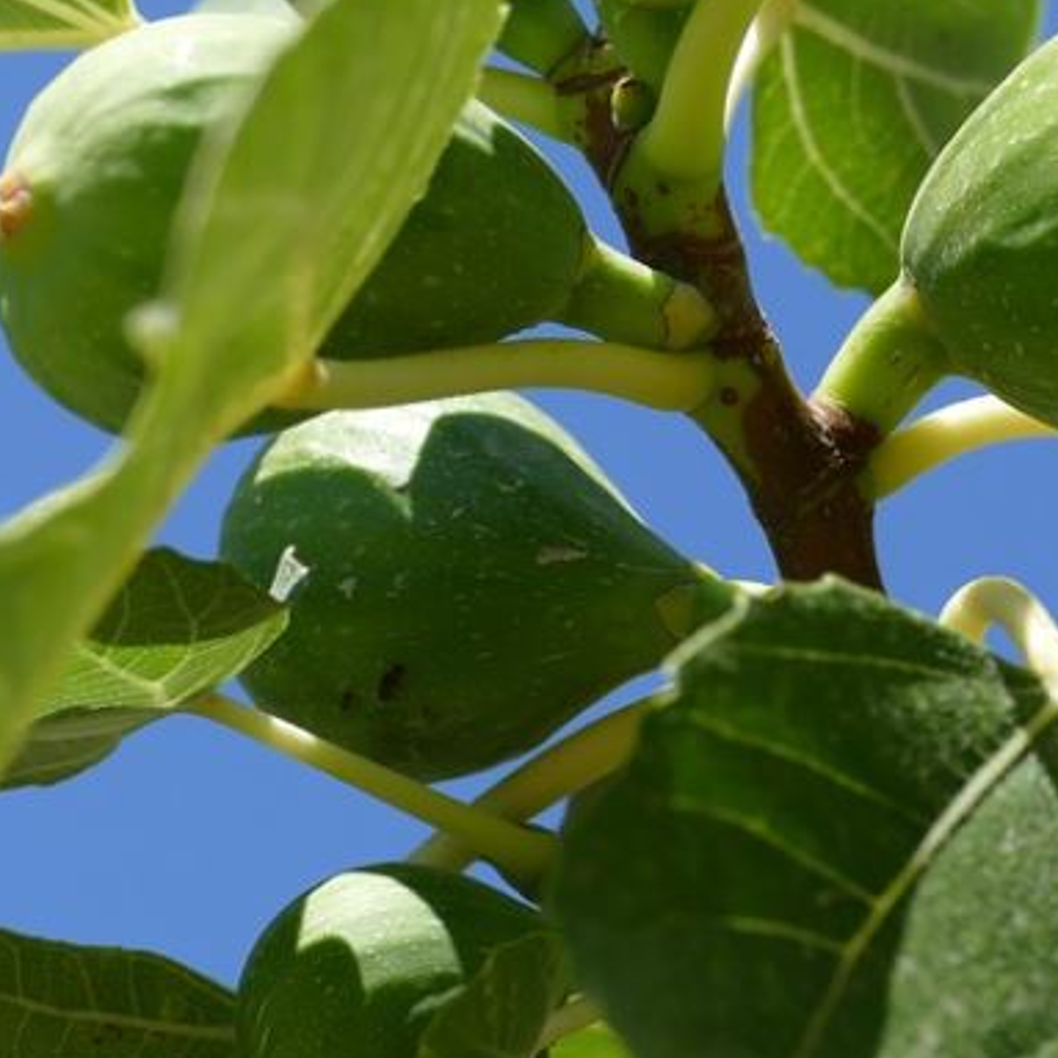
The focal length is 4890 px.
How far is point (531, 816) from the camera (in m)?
0.427
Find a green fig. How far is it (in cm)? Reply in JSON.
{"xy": [131, 208], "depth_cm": 37.8}
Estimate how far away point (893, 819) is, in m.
0.371
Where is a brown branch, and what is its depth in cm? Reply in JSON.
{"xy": [752, 363], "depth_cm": 41.7}
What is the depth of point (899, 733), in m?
0.376
